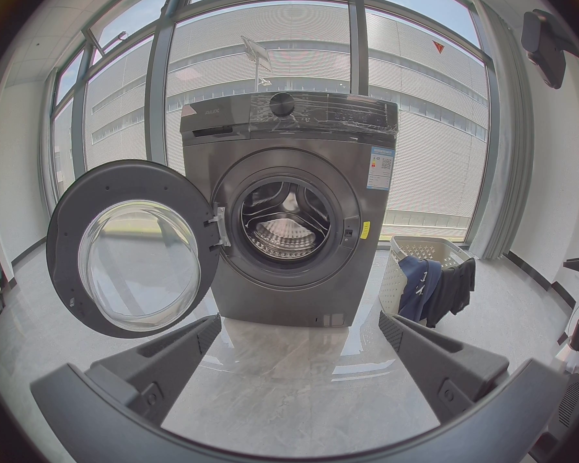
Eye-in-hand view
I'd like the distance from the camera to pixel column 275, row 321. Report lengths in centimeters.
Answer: That's 66.4 cm.
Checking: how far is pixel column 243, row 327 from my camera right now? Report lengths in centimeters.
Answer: Pixel column 243, row 327 sits about 67.5 cm away.
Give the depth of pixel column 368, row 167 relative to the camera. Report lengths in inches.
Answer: 15.3 in or so.
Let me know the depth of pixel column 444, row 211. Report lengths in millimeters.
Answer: The depth is 1198 mm.
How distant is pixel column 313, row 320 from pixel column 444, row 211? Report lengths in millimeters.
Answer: roughly 1547 mm
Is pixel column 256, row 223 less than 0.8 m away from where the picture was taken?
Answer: yes
